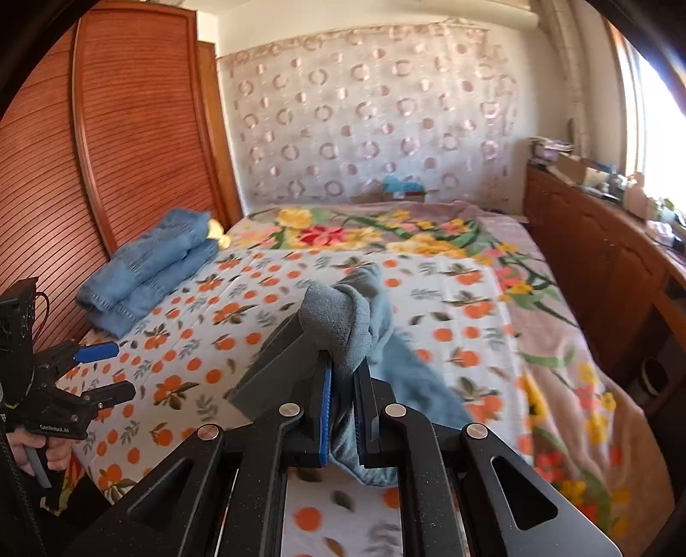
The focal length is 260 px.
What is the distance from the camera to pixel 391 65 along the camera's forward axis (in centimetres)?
148.3

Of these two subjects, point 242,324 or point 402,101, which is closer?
point 242,324

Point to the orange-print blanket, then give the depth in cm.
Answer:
(240, 309), 27.8 cm

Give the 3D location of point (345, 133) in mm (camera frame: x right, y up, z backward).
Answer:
(49, 1270, -1884)

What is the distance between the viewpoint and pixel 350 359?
10.5cm

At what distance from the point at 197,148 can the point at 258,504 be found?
154.0 centimetres

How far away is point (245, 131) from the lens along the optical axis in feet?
6.54

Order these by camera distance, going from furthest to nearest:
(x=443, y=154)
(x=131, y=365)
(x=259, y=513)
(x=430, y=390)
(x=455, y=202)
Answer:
(x=443, y=154) → (x=455, y=202) → (x=131, y=365) → (x=430, y=390) → (x=259, y=513)

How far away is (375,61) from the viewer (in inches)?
58.51

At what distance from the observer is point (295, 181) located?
219.5 cm

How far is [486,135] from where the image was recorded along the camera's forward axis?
1574 mm

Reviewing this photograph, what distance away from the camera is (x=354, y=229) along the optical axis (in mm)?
1152

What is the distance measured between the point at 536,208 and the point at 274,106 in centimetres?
217.6

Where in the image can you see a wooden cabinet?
[600, 266]

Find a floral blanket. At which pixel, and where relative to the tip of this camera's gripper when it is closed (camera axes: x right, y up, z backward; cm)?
(428, 239), offset (35.0, 26.0, -89.9)

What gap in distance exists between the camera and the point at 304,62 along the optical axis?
157.3 centimetres

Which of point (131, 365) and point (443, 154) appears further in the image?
point (443, 154)

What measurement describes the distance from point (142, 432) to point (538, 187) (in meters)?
2.21

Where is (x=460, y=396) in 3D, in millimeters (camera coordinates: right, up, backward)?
(82, -67, -165)

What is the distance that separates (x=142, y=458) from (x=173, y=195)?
124.8 cm
